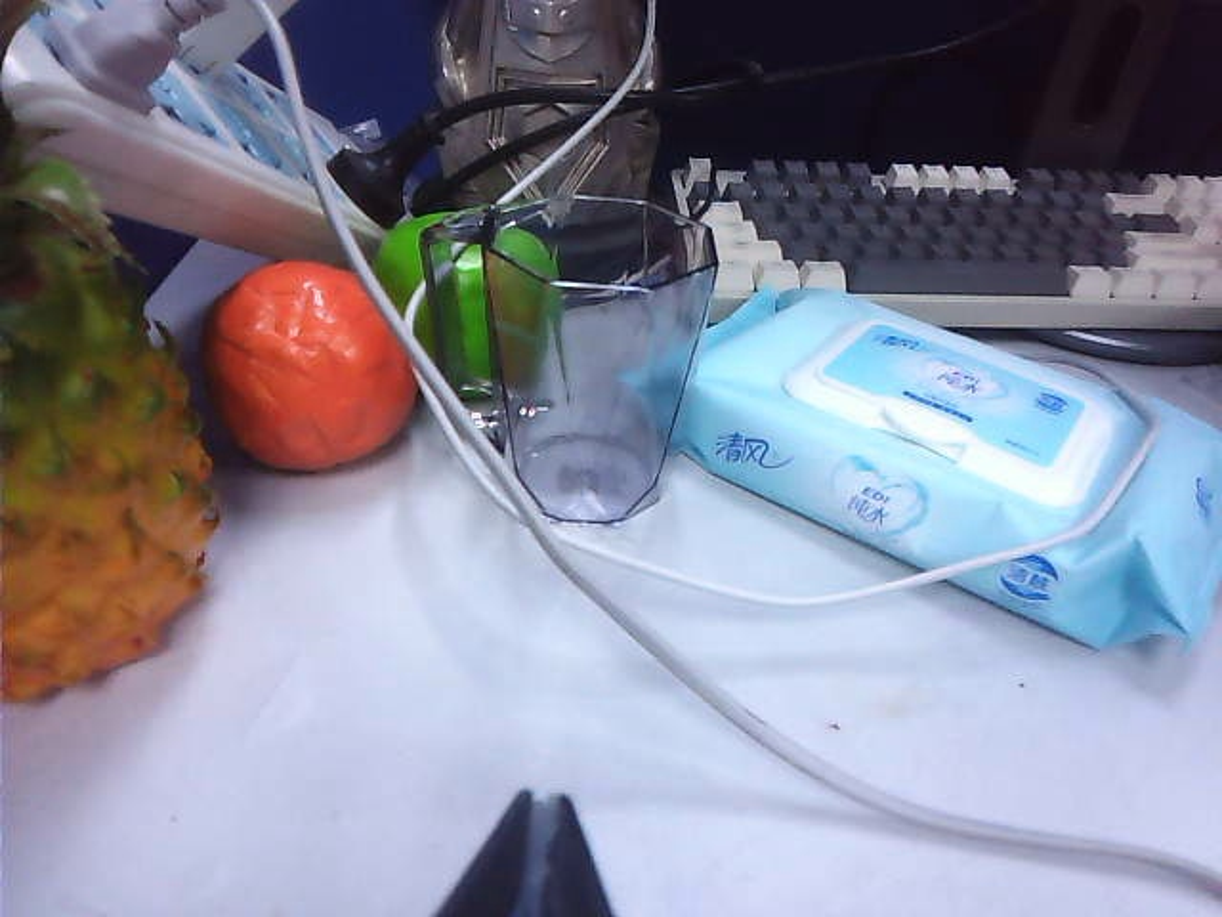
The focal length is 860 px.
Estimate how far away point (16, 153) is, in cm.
18.4
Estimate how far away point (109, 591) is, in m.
0.24
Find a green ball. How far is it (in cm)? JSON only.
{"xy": [447, 285], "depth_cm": 32.9}
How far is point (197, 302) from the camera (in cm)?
44.7
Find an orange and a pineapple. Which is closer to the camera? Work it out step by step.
Orange: pixel (310, 363), depth ≈ 30.5 cm
Pineapple: pixel (86, 419), depth ≈ 21.2 cm
Comparison: 21.2 < 30.5
Closer: pineapple
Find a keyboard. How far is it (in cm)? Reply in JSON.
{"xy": [955, 220], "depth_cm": 48.6}
